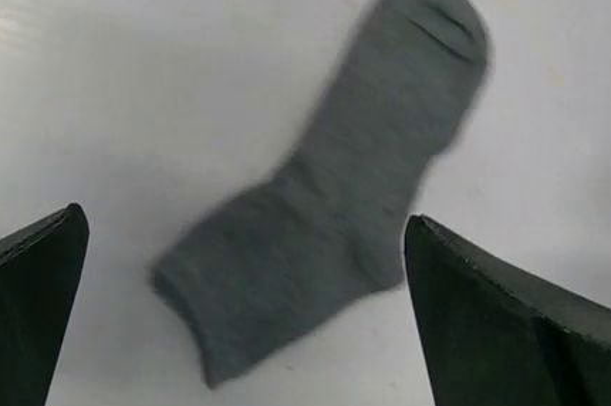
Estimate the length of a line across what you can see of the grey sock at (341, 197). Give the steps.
Physical size ~ 24.9 cm
Endpoints: (202, 364), (484, 27)
Size in the image = sqrt((484 - 202)**2 + (364 - 27)**2) = 439 px
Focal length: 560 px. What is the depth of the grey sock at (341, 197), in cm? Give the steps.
Distance = focal length * physical size / size in the image = 560 * 24.9 / 439 = 31.8 cm
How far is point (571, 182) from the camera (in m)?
0.383
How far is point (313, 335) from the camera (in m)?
0.309
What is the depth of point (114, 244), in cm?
25.9
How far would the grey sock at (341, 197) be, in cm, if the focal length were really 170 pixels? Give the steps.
Distance = focal length * physical size / size in the image = 170 * 24.9 / 439 = 9.6 cm
